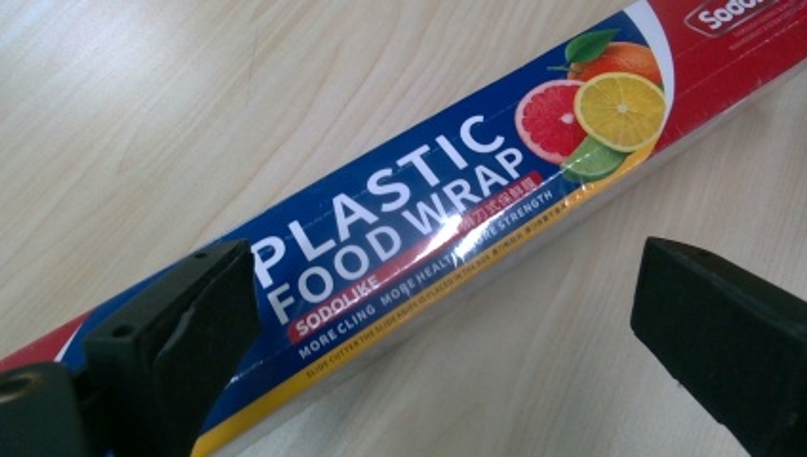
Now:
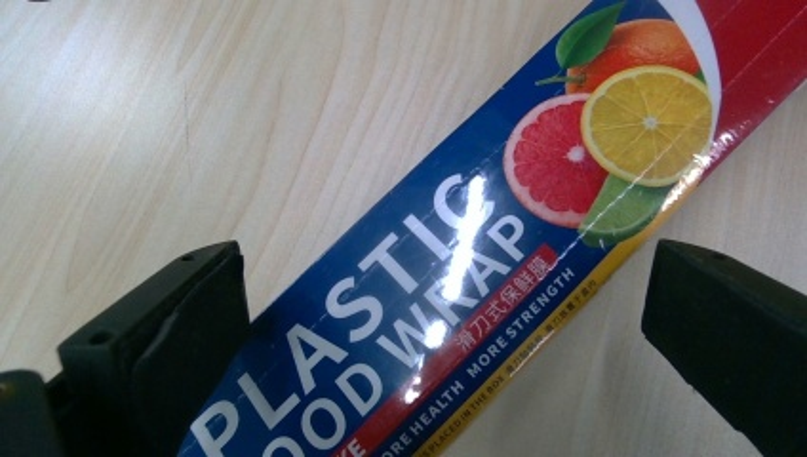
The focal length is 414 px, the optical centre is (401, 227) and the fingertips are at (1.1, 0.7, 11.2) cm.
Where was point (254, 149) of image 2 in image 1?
[305, 92]
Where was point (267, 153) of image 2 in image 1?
[316, 98]
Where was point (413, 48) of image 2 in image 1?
[451, 45]
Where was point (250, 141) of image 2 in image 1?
[303, 86]
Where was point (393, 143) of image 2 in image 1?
[422, 110]
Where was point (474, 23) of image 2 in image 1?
[503, 37]
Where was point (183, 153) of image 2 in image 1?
[245, 83]
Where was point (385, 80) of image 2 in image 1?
[424, 63]
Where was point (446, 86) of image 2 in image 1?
[471, 78]
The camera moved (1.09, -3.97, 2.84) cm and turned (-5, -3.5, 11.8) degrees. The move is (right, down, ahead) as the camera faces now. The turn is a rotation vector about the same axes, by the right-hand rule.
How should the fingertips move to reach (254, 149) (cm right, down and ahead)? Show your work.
Same point in image 1: (305, 92)
Lens distortion: small
Without the rotation = (305, 92) rotated by (5, 3.5, -11.8) degrees = (299, 74)
Parallax in y = 74 - 149 = -75 px
Pixels from centre = 74 - 227 = -153 px
Depth = (focal length · move down - pixels from centre · move ahead) / parallax = (414 · (-3.97) - (-153) · 2.84) / (-75) = (-1643.58 - (-434.52)) / (-75) = -1209.06 / (-75) = 16.1 cm
Right of the camera = (x - centre x) · depth / focal length = (254 - 401) · 16.1 / 414 = -5.7 cm
Down from the camera = (y - centre y) · depth / focal length = (149 - 227) · 16.1 / 414 = -3.0 cm
From the fingertips = (right, down, depth) - fingertips = (-5.7, -3.0, 16.1) - (1.1, 0.7, 11.2) = (-6.8, -3.7, 4.9) cm
Between the fingers? no
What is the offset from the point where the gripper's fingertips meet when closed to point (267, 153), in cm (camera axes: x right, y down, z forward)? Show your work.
Same point in image 1: (316, 98)
Lens distortion: small
Without the rotation = (316, 98) rotated by (5, 3.5, -11.8) degrees = (311, 77)
Parallax in y = 77 - 153 = -76 px
Pixels from centre = 77 - 227 = -150 px
Depth = (focal length · move down - pixels from centre · move ahead) / parallax = (414 · (-3.97) - (-150) · 2.84) / (-76) = (-1643.58 - (-426)) / (-76) = -1217.58 / (-76) = 16.0 cm
Right of the camera = (x - centre x) · depth / focal length = (267 - 401) · 16.0 / 414 = -5.2 cm
Down from the camera = (y - centre y) · depth / focal length = (153 - 227) · 16.0 / 414 = -2.9 cm
From the fingertips = (right, down, depth) - fingertips = (-5.2, -2.9, 16.0) - (1.1, 0.7, 11.2) = (-6.3, -3.6, 4.8) cm
Between the fingers? no
